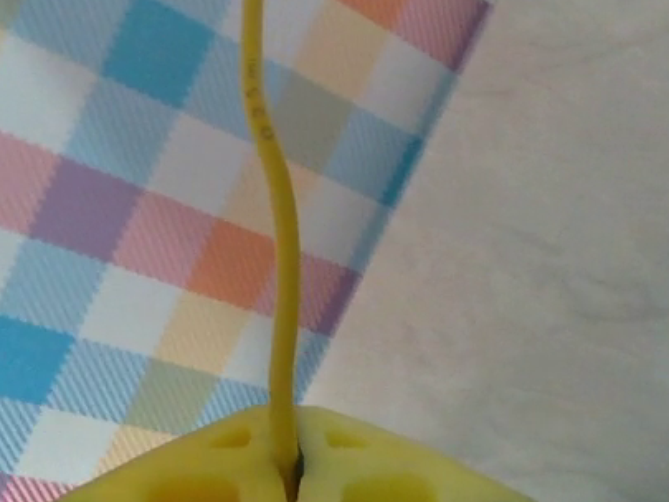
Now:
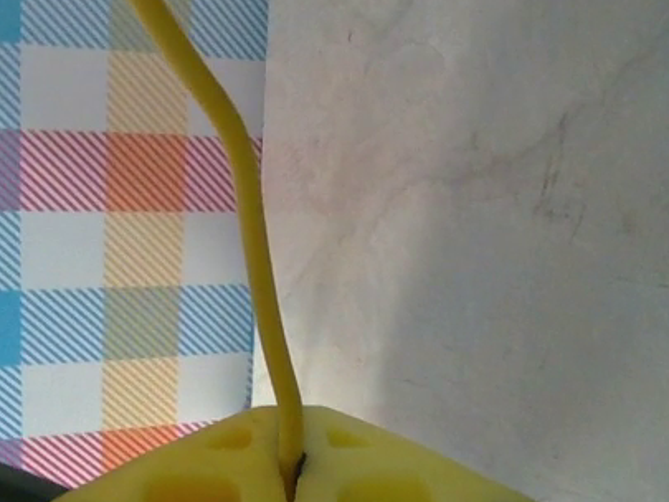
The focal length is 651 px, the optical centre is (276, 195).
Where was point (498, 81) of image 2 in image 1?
out of view
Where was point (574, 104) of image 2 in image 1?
out of view
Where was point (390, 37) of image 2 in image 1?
[599, 329]
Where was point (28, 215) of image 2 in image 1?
[113, 269]
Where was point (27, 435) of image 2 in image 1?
[18, 473]
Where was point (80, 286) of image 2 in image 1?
[130, 349]
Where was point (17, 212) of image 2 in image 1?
[104, 262]
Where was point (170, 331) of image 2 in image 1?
[193, 414]
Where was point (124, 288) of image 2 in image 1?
[169, 363]
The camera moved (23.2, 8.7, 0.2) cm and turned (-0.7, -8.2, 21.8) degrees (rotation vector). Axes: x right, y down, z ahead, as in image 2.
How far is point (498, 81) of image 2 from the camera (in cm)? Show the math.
Match in image 1: out of view, so can't triangulate
Estimated depth: about 30.8 cm
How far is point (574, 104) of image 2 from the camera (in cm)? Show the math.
Match in image 1: out of view, so can't triangulate
Estimated depth: about 26.0 cm
